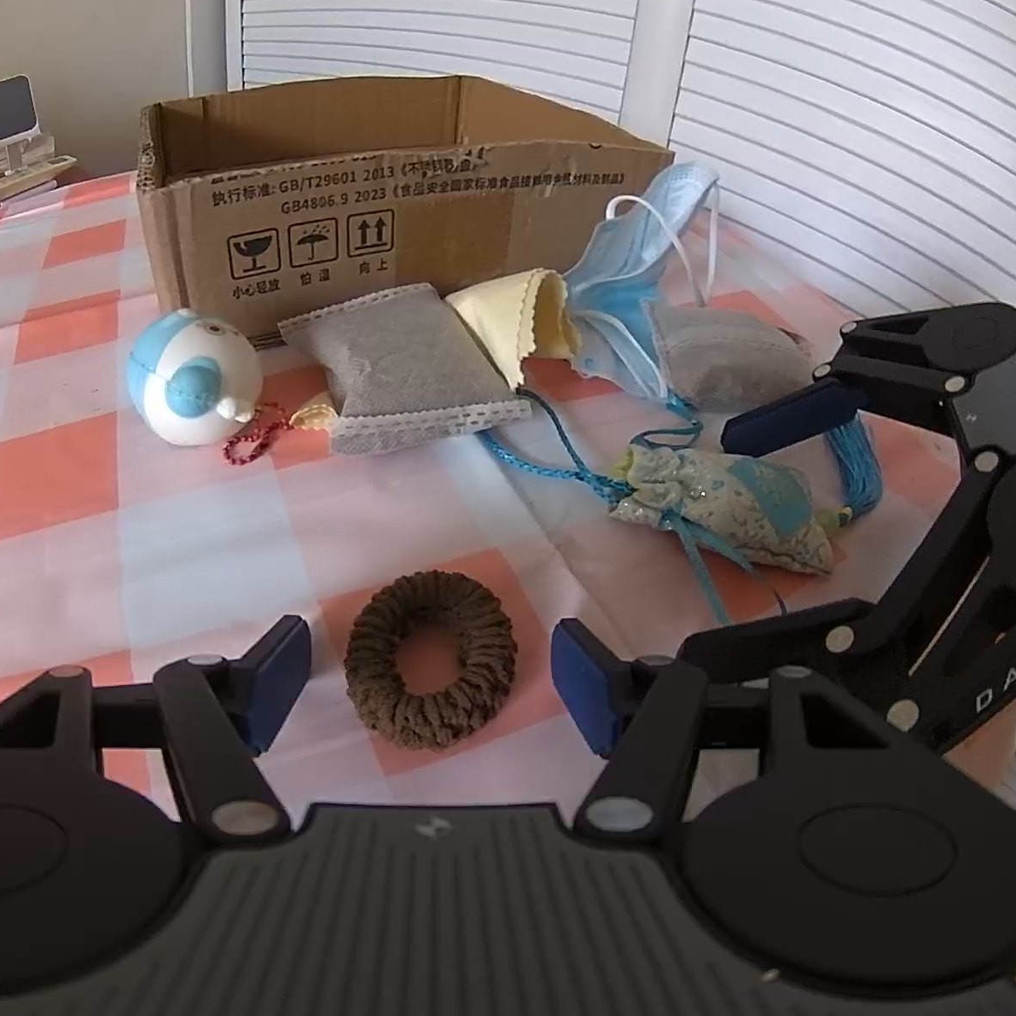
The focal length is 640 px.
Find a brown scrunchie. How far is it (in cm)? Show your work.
Position in the image: (432, 721)
Edge pixels: (353, 702), (506, 615)
Apparent size = √((506 − 353)² + (702 − 615)²) = 176 px
Physical size ≈ 4.2 cm
Distance = focal length × physical size / apparent size = 640 × 4.2 / 176 = 15.3 cm
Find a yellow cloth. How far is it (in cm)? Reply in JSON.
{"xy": [517, 316], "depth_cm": 20.5}
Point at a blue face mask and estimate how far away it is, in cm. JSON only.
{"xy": [621, 267], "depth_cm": 26.2}
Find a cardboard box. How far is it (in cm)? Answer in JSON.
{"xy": [280, 201], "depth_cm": 22.0}
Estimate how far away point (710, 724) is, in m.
0.087
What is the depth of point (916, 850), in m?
0.043
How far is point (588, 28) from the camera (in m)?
0.491
